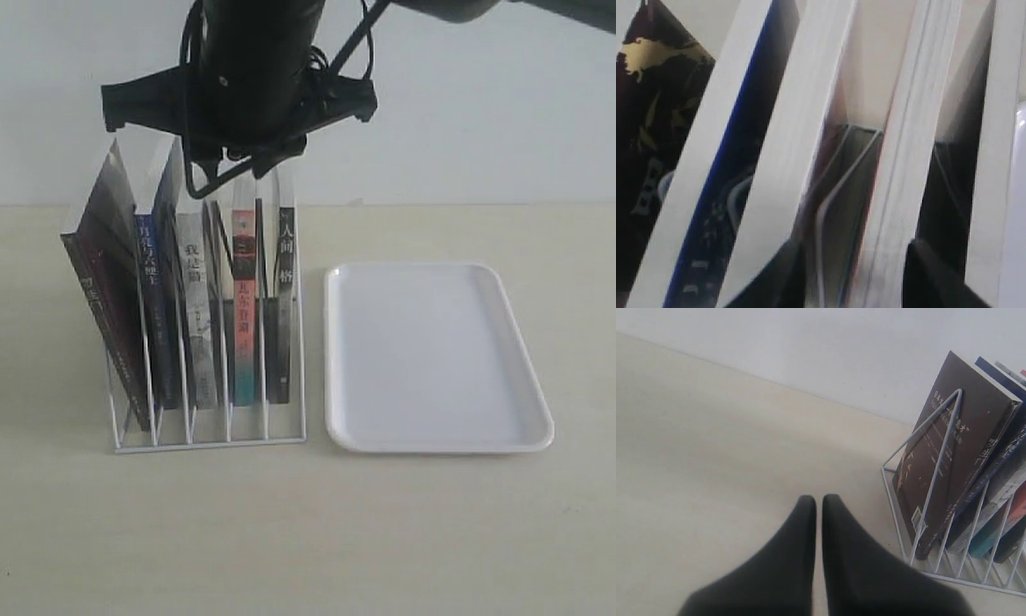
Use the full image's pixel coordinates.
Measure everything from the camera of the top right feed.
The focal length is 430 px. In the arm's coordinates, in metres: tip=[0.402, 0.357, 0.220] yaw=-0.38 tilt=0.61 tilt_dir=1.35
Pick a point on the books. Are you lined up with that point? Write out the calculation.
Books: at (918, 139)
Spot straight below the gripper: (859, 271)
Offset right in the image: about 0.018 m
Offset up in the image: about 0.041 m
Image right, in the arm's axes = (cos(yaw), sin(yaw)) = (cos(-0.38), sin(-0.38)) = (0.929, -0.371)
Image up, in the arm's axes = (-sin(yaw), cos(yaw)) = (0.371, 0.929)
Move = offset right * image right + offset up * image up = 0.018 * (0.929, -0.371) + 0.041 * (0.371, 0.929) = (0.032, 0.031) m
New position = tip + move = (0.402, 0.357) + (0.032, 0.031) = (0.434, 0.388) m
Length of the move = sqrt(0.032^2 + 0.031^2) = 0.045 m
Lined up (within 0.02 m)? 0.045 >= 0.02, so no
